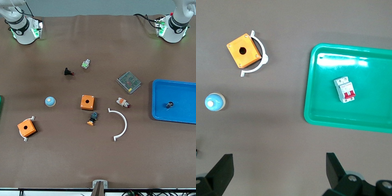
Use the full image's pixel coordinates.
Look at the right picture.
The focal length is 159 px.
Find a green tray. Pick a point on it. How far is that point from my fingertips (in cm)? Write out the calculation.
Where the fingertips would meet: pixel (279, 156), depth ≈ 16.4 cm
Green tray: pixel (313, 81), depth ≈ 52.2 cm
Forward = object depth - fingertip depth = 52.2 - 16.4 = 35.8 cm
Right of the fingertips ≈ 8.9 cm
Down from the fingertips ≈ -11.5 cm
Total distance = √(forward² + right² + down²) = √(35.8² + 8.9² + (-11.5)²) = 38.6 cm
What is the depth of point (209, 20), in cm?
51.3
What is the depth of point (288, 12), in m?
0.50
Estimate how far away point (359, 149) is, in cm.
55.9
